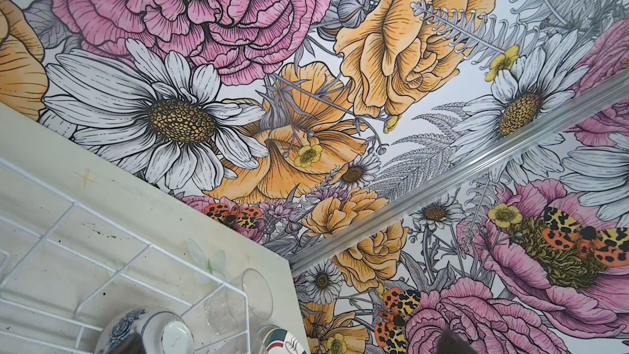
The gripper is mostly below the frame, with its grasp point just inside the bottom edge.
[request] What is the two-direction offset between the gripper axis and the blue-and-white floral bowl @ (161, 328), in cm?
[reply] Left: 14.0 cm, down: 18.9 cm
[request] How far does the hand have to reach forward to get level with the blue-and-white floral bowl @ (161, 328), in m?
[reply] 0.161 m
